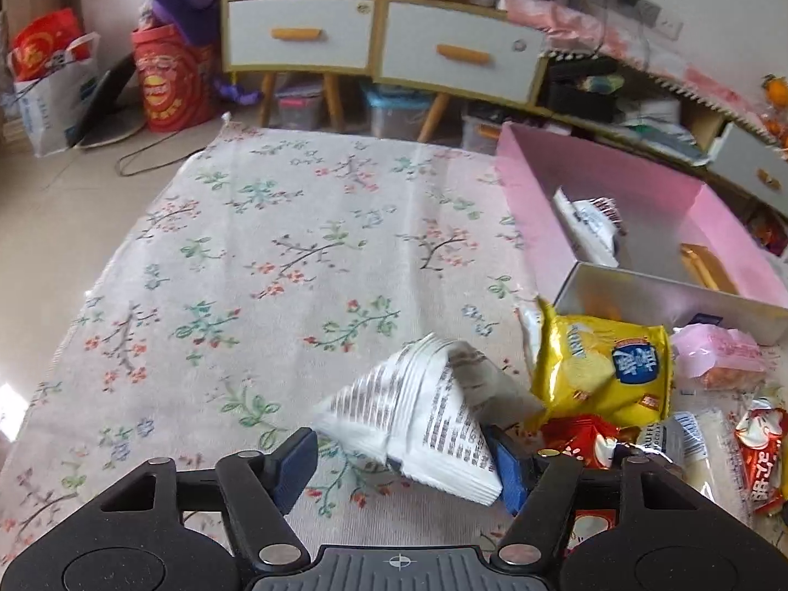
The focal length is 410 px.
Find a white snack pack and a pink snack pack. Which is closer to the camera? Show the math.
White snack pack: pixel (420, 408), depth ≈ 13.0 cm
Pink snack pack: pixel (722, 359), depth ≈ 19.7 cm
Compare the depths: 13.0 < 19.7
Closer: white snack pack
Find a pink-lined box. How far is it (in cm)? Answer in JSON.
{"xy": [667, 210], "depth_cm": 36.1}
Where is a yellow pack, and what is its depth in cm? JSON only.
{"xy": [606, 369], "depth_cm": 17.5}
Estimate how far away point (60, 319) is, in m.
0.56
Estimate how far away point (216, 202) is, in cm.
27.1
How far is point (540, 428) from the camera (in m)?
0.17
